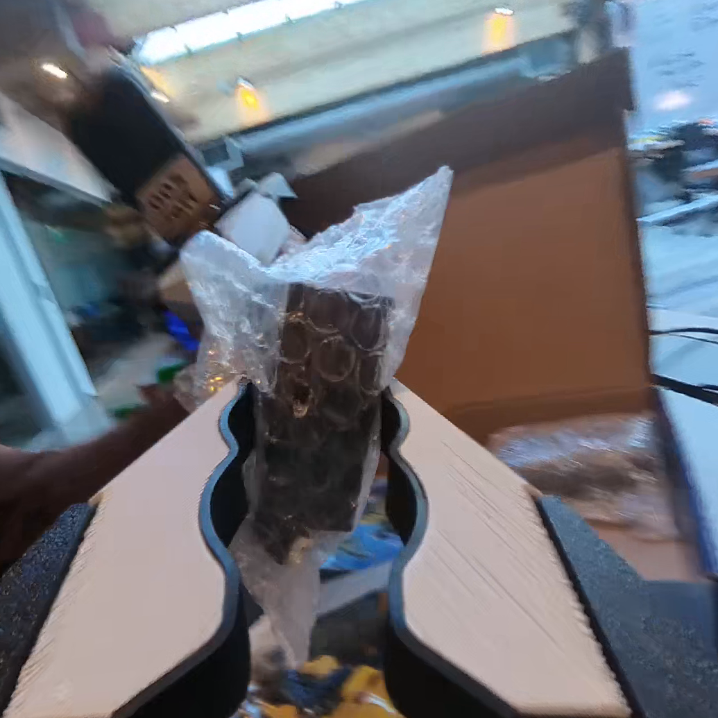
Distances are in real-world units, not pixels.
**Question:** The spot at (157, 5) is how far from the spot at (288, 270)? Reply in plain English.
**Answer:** About 604.3 cm, straight-line.

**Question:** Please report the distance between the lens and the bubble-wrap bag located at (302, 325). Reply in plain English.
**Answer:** I'd say 12.1 cm.

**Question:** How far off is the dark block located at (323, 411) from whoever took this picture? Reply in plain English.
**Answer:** Looks like 12.3 cm.

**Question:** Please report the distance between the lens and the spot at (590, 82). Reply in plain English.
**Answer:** It's about 47.4 cm away.

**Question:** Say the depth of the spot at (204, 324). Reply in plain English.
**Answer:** Around 15.3 cm.

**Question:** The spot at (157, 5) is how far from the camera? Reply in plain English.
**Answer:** It's roughly 514.4 cm from the lens.

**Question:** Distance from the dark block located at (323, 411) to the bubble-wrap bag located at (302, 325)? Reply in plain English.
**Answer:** Straight line: 1.9 cm.

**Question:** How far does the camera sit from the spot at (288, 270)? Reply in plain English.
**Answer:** 12.9 cm.

